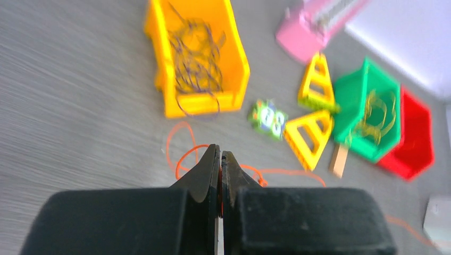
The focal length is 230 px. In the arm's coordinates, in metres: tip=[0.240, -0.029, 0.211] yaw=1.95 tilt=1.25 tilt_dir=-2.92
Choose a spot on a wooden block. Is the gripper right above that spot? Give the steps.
Wooden block: pixel (340, 151)
Where the gripper would land: (161, 183)
Offset right in the picture ≈ 0.350 m
Offset up in the picture ≈ 0.078 m
Picture right, in the arm's axes = (cos(yaw), sin(yaw)) = (cos(1.95), sin(1.95)) = (-0.370, 0.929)
Picture up, in the arm's axes = (-sin(yaw), cos(yaw)) = (-0.929, -0.370)
Move = offset right × picture right + offset up × picture up = 0.350 × (-0.370, 0.929) + 0.078 × (-0.929, -0.370) = (-0.202, 0.296) m
New position = tip + move = (0.240, -0.029) + (-0.202, 0.296) = (0.038, 0.267) m
Length of the move = √((-0.202)² + 0.296²) = 0.358 m
Lined up (within 0.02 m)? 0.358 ≥ 0.02, so no
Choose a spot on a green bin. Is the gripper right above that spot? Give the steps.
Green bin: pixel (364, 81)
Where the gripper would land: (161, 183)
Offset right in the picture ≈ 0.360 m
Offset up in the picture ≈ 0.206 m
Picture right, in the arm's axes = (cos(yaw), sin(yaw)) = (cos(1.95), sin(1.95)) = (-0.370, 0.929)
Picture up, in the arm's axes = (-sin(yaw), cos(yaw)) = (-0.929, -0.370)
Move = offset right × picture right + offset up × picture up = 0.360 × (-0.370, 0.929) + 0.206 × (-0.929, -0.370) = (-0.325, 0.258) m
New position = tip + move = (0.240, -0.029) + (-0.325, 0.258) = (-0.085, 0.229) m
Length of the move = √((-0.325)² + 0.258²) = 0.415 m
Lined up (within 0.02 m)? 0.415 ≥ 0.02, so no
